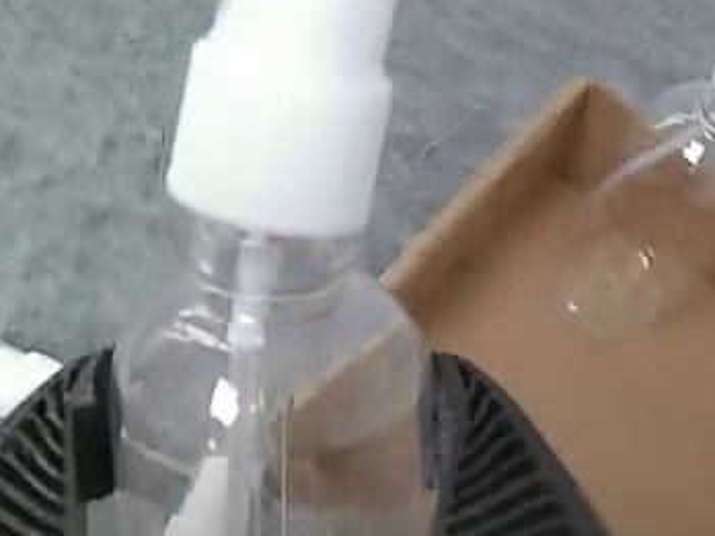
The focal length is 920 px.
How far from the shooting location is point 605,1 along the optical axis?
48.5 centimetres

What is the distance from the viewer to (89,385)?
119 mm

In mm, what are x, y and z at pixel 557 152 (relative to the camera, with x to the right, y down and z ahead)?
(87, -50, 404)

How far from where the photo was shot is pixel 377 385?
0.390 feet

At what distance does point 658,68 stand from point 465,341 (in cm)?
18.7

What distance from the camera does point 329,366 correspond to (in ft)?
0.378

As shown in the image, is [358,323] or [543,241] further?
[543,241]

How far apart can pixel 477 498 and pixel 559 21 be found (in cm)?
41.0

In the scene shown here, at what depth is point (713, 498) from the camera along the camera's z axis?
36.0 centimetres

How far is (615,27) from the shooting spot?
47.7cm

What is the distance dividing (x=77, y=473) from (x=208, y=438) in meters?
0.016

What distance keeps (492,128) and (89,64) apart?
190mm

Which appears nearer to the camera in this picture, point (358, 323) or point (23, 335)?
point (358, 323)

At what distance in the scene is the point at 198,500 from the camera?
0.380 ft

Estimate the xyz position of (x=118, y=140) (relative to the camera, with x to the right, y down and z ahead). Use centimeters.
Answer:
(-10.5, -5.6, 39.8)

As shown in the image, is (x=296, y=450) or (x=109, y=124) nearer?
(x=296, y=450)

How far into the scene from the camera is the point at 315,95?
0.105 metres

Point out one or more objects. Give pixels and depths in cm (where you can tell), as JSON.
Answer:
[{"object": "cardboard box", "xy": [664, 428], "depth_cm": 37.1}, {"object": "clear bottle", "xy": [253, 510]}]
